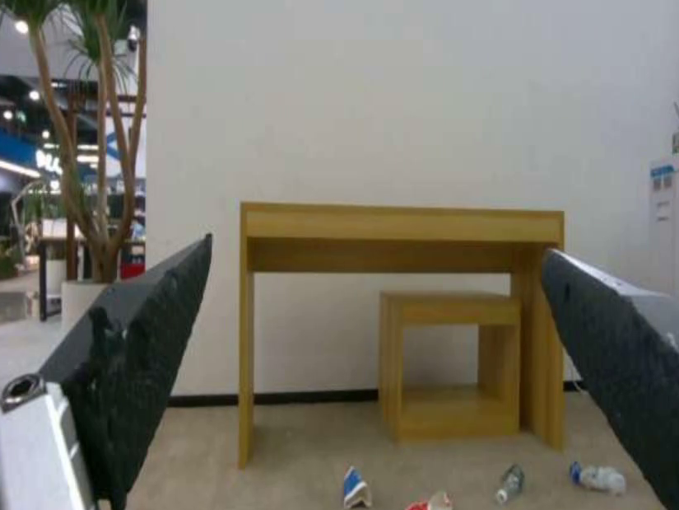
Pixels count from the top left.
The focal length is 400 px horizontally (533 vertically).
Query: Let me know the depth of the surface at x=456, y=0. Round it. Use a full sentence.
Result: Looking through the camera, the surface at x=456, y=0 is about 90 inches away.
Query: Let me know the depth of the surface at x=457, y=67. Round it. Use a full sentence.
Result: Looking through the camera, the surface at x=457, y=67 is about 90 inches away.
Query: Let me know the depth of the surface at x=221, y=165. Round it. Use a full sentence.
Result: Looking through the camera, the surface at x=221, y=165 is about 82 inches away.
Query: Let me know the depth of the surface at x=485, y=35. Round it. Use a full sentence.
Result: Looking through the camera, the surface at x=485, y=35 is about 91 inches away.
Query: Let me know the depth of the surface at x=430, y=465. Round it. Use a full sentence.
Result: Looking through the camera, the surface at x=430, y=465 is about 61 inches away.
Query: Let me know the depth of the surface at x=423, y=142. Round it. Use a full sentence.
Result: Looking through the camera, the surface at x=423, y=142 is about 89 inches away.
